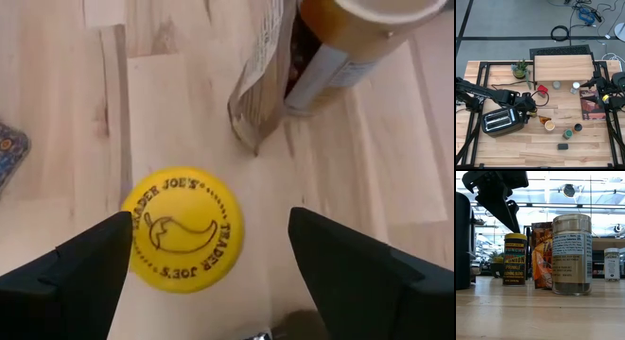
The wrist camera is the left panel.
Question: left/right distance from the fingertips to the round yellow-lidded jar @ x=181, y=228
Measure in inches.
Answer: It's 0.4 in left.

